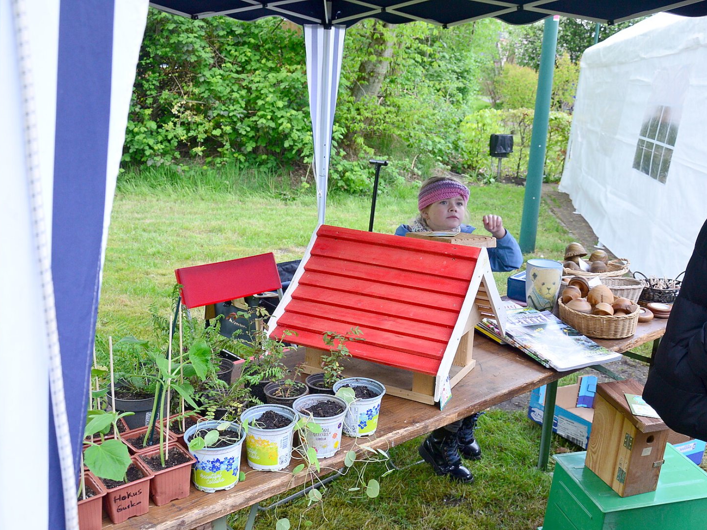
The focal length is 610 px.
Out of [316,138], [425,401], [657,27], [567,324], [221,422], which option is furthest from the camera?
[657,27]

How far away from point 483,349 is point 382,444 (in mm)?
835

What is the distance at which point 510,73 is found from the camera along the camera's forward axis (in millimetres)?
15647

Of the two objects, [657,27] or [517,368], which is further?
[657,27]

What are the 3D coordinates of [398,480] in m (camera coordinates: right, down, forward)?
(0.22, 1.06, 3.00)

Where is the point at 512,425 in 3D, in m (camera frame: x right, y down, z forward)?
(0.93, 0.94, 3.56)

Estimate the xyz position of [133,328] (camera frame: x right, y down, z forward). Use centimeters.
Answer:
(-160, 46, 446)

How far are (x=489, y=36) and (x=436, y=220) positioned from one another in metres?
12.8

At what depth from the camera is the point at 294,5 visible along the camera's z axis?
3.69 metres

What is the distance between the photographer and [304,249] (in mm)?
6691

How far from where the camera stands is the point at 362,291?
6.82 ft

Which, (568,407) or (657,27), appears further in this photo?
(657,27)

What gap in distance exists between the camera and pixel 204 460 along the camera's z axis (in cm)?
139

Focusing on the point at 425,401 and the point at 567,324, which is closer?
the point at 425,401

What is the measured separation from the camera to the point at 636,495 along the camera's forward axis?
7.29 ft

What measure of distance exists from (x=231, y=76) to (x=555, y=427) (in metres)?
7.58

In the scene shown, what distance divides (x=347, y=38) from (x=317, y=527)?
858cm

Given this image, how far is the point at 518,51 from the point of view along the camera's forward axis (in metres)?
19.9

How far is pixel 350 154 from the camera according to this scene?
10050 millimetres

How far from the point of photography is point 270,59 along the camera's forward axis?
964cm

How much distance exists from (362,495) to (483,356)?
1.04 meters

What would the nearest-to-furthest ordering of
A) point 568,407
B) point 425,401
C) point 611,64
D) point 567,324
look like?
point 425,401 < point 567,324 < point 568,407 < point 611,64

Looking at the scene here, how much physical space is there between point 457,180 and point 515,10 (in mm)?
1107
